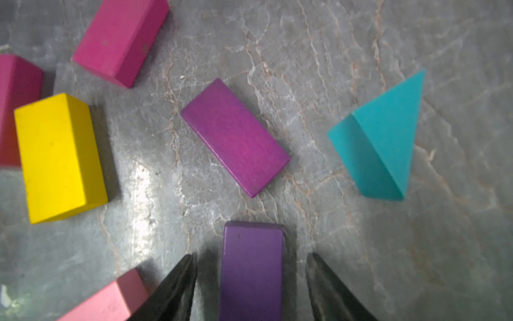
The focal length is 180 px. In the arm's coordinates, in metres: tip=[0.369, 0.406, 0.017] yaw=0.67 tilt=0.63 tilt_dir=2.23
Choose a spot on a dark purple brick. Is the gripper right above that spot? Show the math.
Dark purple brick: pixel (252, 272)
Spot straight below the gripper: (252, 262)
Error right in the picture ~ 0.000 m
Error up in the picture ~ -0.001 m
Picture right, in the arm's axes = (cos(yaw), sin(yaw)) = (cos(0.67), sin(0.67)) = (0.784, 0.621)
Picture up, in the arm's axes = (-sin(yaw), cos(yaw)) = (-0.621, 0.784)
Move = error right * picture right + error up * picture up = 0.000 * (0.784, 0.621) + (-0.001) * (-0.621, 0.784) = (0.001, -0.001) m
Target = tip + move = (0.369, 0.406) + (0.001, -0.001) = (0.370, 0.405) m
Distance to move = sqrt(0.001**2 + (-0.001)**2) = 0.001 m
Lined up (within 0.02 m)? 0.001 < 0.02, so yes
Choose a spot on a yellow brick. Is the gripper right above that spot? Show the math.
Yellow brick: pixel (60, 158)
Spot straight below the gripper: (252, 262)
Error right in the picture ~ -0.102 m
Error up in the picture ~ 0.050 m
Picture right, in the arm's axes = (cos(yaw), sin(yaw)) = (cos(0.67), sin(0.67)) = (0.784, 0.621)
Picture up, in the arm's axes = (-sin(yaw), cos(yaw)) = (-0.621, 0.784)
Move = error right * picture right + error up * picture up = -0.102 * (0.784, 0.621) + 0.050 * (-0.621, 0.784) = (-0.111, -0.024) m
Target = tip + move = (0.369, 0.406) + (-0.111, -0.024) = (0.258, 0.382) m
Distance to move = sqrt((-0.111)**2 + (-0.024)**2) = 0.114 m
Lined up (within 0.02 m)? 0.114 >= 0.02, so no
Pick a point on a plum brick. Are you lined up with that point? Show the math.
Plum brick: pixel (235, 136)
Spot straight below the gripper: (252, 262)
Error right in the picture ~ -0.010 m
Error up in the picture ~ 0.061 m
Picture right, in the arm's axes = (cos(yaw), sin(yaw)) = (cos(0.67), sin(0.67)) = (0.784, 0.621)
Picture up, in the arm's axes = (-sin(yaw), cos(yaw)) = (-0.621, 0.784)
Move = error right * picture right + error up * picture up = -0.010 * (0.784, 0.621) + 0.061 * (-0.621, 0.784) = (-0.046, 0.042) m
Target = tip + move = (0.369, 0.406) + (-0.046, 0.042) = (0.323, 0.448) m
Distance to move = sqrt((-0.046)**2 + 0.042**2) = 0.062 m
Lined up (within 0.02 m)? 0.062 >= 0.02, so no
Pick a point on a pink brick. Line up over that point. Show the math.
Pink brick: pixel (111, 300)
Spot straight below the gripper: (252, 262)
Error right in the picture ~ -0.067 m
Error up in the picture ~ -0.013 m
Picture right, in the arm's axes = (cos(yaw), sin(yaw)) = (cos(0.67), sin(0.67)) = (0.784, 0.621)
Picture up, in the arm's axes = (-sin(yaw), cos(yaw)) = (-0.621, 0.784)
Move = error right * picture right + error up * picture up = -0.067 * (0.784, 0.621) + (-0.013) * (-0.621, 0.784) = (-0.044, -0.052) m
Target = tip + move = (0.369, 0.406) + (-0.044, -0.052) = (0.325, 0.354) m
Distance to move = sqrt((-0.044)**2 + (-0.052)**2) = 0.068 m
Already lined up (within 0.02 m)? 0.068 >= 0.02, so no
